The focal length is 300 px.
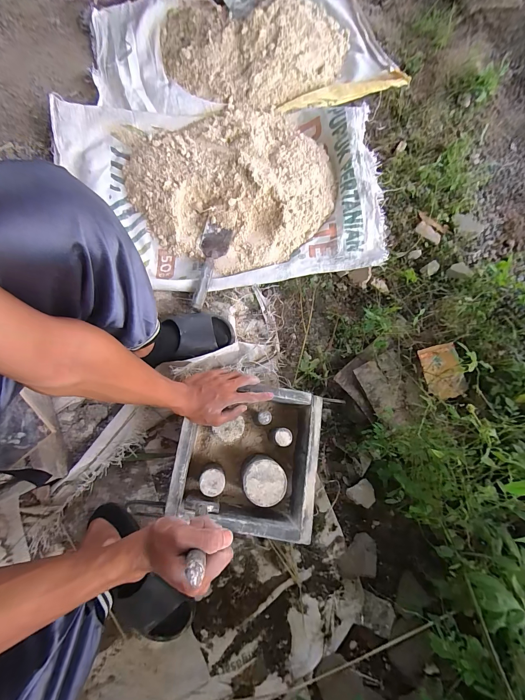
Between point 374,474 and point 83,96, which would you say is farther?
point 83,96

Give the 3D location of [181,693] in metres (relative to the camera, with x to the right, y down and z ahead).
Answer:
(-0.149, 0.607, 0.516)

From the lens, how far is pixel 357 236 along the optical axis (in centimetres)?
74.3

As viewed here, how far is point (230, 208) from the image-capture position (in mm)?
713

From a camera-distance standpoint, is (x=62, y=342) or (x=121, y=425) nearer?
(x=62, y=342)

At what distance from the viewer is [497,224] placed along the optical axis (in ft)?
2.726

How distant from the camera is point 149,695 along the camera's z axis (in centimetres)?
50.9

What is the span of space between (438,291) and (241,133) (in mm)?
621

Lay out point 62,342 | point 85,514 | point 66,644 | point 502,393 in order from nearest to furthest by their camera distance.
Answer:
point 62,342 → point 66,644 → point 85,514 → point 502,393

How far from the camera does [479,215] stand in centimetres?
82.8

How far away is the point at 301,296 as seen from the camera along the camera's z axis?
0.732 meters

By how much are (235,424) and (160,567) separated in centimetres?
25.0

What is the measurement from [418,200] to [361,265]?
28.6 cm

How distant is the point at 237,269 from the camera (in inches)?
28.20

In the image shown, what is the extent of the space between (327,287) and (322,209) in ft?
0.647

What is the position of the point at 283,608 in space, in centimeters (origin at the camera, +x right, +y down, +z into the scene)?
(3.3, 49.6, 57.9)

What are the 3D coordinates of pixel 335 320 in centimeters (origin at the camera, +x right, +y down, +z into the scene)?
(16.6, -7.2, 72.8)

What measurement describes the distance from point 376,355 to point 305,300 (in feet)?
0.673

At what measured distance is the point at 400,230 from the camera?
0.805 metres

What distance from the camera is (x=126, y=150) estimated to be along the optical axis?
28.89 inches

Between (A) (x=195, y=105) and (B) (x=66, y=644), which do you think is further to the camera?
(A) (x=195, y=105)

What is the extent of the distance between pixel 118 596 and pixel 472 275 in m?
0.995

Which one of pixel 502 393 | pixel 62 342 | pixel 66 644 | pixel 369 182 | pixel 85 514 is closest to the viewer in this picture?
pixel 62 342
